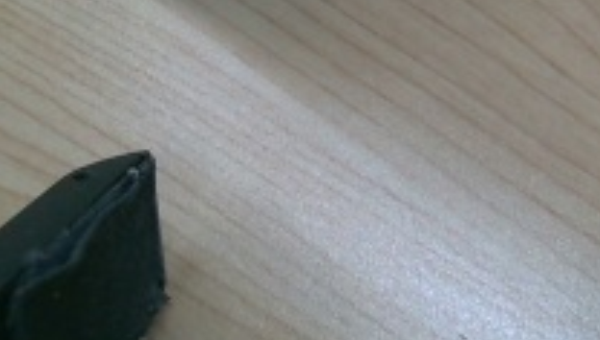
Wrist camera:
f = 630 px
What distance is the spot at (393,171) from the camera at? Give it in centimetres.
approx. 10.8 cm
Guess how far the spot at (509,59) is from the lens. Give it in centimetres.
approx. 11.5 cm
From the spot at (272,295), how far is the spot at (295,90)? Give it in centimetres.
approx. 3.8 cm
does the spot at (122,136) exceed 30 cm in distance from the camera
nope
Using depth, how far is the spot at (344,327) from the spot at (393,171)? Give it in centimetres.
approx. 2.8 cm
